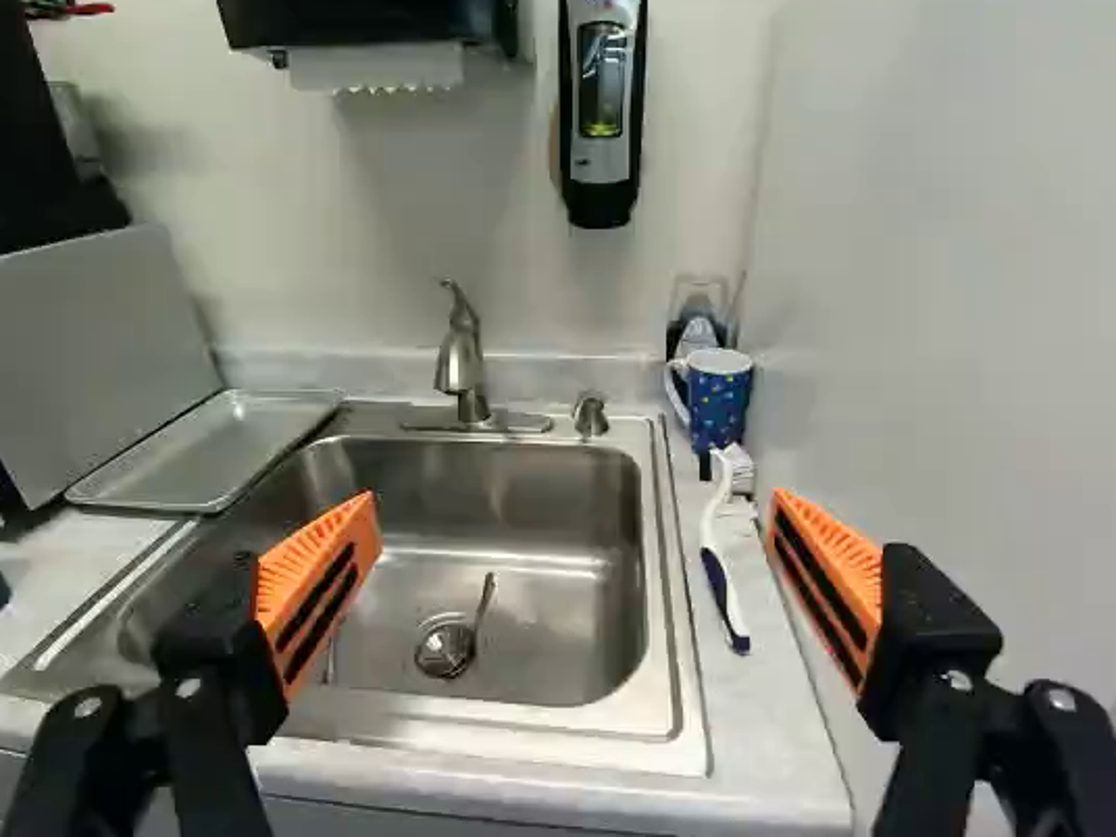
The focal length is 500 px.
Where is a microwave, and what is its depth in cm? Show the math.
Pixel: (69, 348)
Edges: (11, 252), (98, 466)
Size in pixels = √((98 − 11)² + (466 − 252)²) = 231 px
Actual size ≈ 29.1 cm
Depth = focal length × actual size / size in pixels = 500 × 29.1 / 231 = 63.0 cm
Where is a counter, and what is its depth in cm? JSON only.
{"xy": [781, 748], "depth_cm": 38.0}
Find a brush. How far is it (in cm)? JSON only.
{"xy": [713, 521], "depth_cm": 57.8}
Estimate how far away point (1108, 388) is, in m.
0.172
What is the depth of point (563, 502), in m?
0.798
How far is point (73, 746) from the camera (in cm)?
9.2
